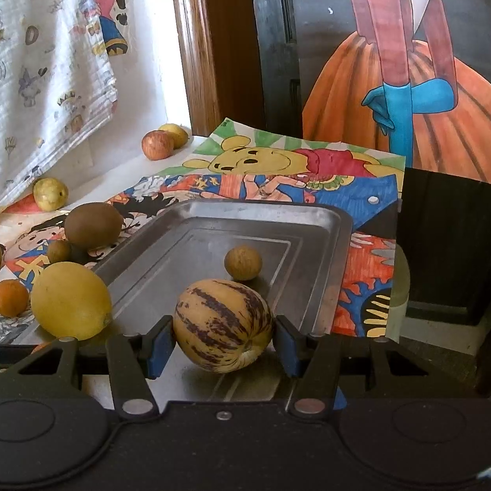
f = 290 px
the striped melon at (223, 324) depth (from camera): 11.7 cm
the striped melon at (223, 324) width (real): 4.6 cm
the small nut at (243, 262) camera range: 21.2 cm
